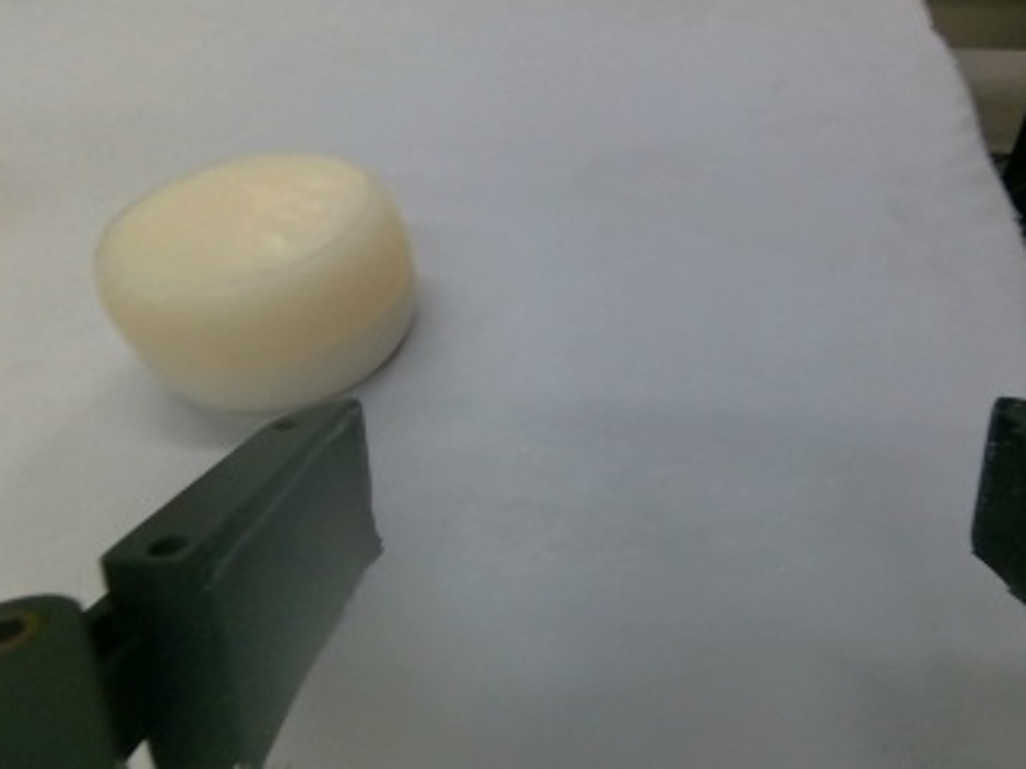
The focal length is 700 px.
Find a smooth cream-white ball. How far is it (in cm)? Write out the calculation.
Location: (251, 264)
Opposite edges: (122, 331), (405, 237)
Span in the image = √((405 - 122)² + (331 - 237)²) = 298 px
Actual span ≈ 6.0 cm
Depth = focal length · actual span / span in the image = 700 · 6.0 / 298 = 14.1 cm
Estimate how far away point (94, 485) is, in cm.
14.7
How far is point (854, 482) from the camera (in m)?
0.146
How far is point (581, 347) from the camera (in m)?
0.175
